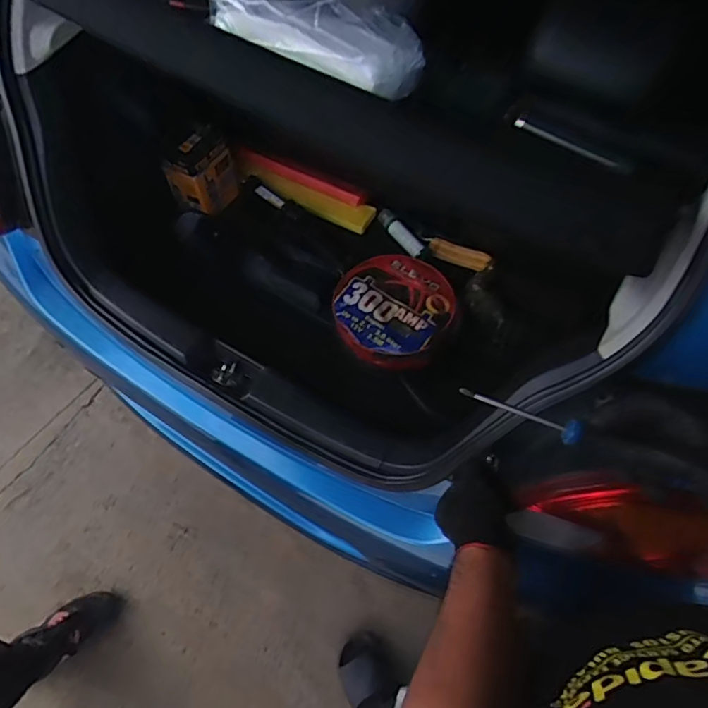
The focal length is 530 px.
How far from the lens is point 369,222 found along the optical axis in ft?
4.09

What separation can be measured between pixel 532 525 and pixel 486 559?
0.395 feet

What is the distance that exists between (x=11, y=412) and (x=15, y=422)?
0.118 ft

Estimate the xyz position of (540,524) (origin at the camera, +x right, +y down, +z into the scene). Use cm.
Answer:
(21.5, 19.7, 60.9)

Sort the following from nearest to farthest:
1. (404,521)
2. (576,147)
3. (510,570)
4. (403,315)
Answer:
(510,570), (576,147), (404,521), (403,315)

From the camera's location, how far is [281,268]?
45.45 inches

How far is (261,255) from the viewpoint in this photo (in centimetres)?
116.0

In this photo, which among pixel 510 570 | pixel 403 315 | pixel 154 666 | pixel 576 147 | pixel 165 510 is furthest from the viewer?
pixel 165 510

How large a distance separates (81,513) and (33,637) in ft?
1.07

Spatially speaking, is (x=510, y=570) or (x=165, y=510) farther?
(x=165, y=510)

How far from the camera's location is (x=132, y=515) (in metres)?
1.46

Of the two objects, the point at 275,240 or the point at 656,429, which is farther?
the point at 275,240

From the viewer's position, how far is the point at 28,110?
0.85 m

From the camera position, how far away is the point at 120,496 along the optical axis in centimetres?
147.3

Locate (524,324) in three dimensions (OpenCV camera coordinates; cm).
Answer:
(35.0, -6.0, 108.3)

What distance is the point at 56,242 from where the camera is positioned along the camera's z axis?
0.90m

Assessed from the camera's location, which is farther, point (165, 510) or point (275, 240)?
point (165, 510)

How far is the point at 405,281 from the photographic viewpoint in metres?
1.07

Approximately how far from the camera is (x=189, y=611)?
135.4 cm

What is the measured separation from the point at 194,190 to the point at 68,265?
0.38 m

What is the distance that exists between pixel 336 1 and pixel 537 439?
500 millimetres

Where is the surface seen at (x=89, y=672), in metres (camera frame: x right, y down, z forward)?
(-0.638, 0.768, 1.271)

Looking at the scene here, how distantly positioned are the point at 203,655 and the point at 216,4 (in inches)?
53.56
